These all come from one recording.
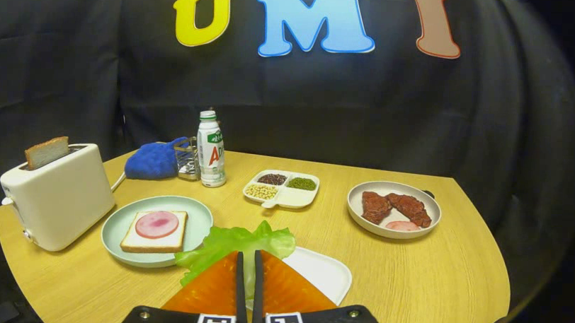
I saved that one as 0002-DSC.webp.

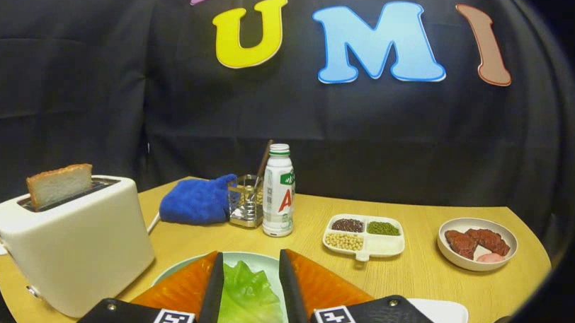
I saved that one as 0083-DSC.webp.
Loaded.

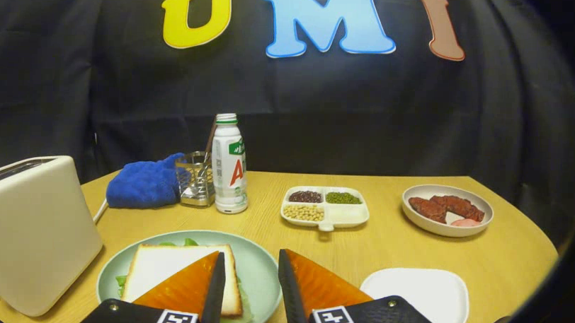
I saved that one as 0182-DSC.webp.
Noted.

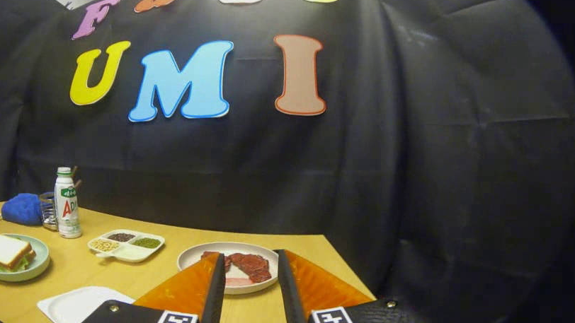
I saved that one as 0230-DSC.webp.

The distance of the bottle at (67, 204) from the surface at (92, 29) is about 97.5 centimeters.
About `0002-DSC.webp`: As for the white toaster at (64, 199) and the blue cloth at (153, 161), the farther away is the blue cloth.
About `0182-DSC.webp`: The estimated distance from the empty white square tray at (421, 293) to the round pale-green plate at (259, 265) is 20.9 centimeters.
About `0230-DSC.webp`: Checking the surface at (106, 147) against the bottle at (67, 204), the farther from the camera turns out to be the surface at (106, 147).
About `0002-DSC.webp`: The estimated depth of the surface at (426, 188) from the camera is 53.7 centimeters.
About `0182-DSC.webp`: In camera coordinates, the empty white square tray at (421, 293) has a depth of 19.3 centimeters.
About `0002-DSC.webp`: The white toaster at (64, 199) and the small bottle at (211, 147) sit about 35.0 centimeters from each other.
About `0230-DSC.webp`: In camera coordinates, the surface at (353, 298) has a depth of 8.4 centimeters.
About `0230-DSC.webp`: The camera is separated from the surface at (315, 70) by 63.8 centimeters.
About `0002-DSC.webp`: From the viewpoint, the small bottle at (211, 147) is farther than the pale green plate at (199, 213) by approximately 10.8 centimeters.
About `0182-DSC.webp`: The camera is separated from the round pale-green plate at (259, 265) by 26.0 centimeters.
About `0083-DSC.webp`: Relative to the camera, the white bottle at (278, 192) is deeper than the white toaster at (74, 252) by 27.6 centimeters.
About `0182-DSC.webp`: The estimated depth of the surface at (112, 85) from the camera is 70.8 centimeters.
